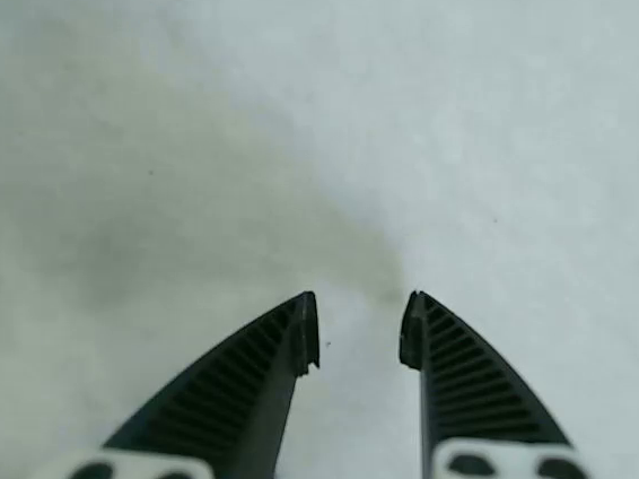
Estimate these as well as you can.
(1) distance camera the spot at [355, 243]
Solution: The camera is 0.125 metres from the spot at [355, 243].
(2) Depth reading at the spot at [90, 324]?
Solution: It's 0.141 metres away.
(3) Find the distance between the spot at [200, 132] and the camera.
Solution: 0.118 metres from the camera.
